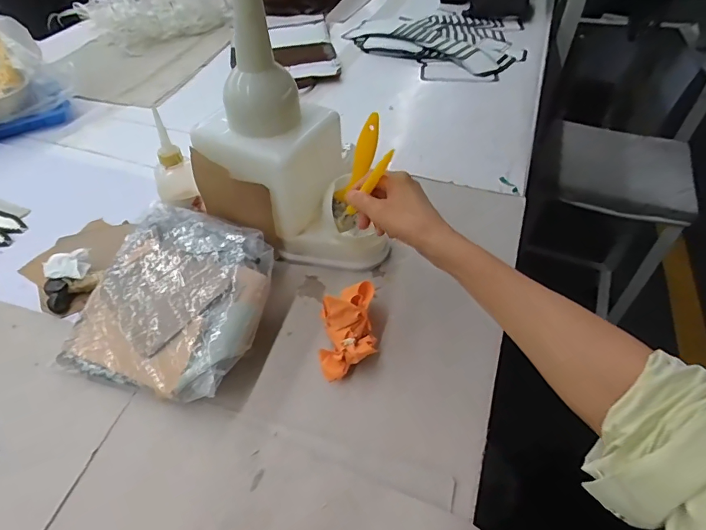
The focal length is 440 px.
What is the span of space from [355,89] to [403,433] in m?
0.756

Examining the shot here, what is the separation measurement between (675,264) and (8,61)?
6.396 feet

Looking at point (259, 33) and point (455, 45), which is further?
point (455, 45)

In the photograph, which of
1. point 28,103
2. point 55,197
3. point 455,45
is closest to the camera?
point 55,197

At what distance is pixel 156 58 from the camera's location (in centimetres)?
110.0

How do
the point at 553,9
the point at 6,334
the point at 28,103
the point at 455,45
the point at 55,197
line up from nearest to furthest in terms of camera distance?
the point at 6,334 < the point at 55,197 < the point at 28,103 < the point at 455,45 < the point at 553,9

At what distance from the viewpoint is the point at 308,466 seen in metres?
0.407

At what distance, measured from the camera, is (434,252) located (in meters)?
0.428

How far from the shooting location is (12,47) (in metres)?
0.808

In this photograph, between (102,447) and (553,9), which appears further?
(553,9)

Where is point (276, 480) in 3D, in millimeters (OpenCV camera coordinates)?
(-71, 197, 397)

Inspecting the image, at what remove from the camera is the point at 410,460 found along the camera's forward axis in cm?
41.3

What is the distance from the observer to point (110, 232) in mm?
618

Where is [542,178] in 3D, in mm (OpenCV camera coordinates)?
(485, -222, 1159)

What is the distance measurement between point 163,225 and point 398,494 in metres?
0.416

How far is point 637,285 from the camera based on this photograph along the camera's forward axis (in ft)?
3.784

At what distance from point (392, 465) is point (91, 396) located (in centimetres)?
32.3

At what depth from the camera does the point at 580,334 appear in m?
0.361

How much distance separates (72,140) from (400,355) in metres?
0.746

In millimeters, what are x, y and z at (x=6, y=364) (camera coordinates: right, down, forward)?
(-392, 113, 469)

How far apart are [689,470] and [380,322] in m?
0.304

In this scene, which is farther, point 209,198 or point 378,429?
point 209,198

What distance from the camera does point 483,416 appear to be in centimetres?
43.7
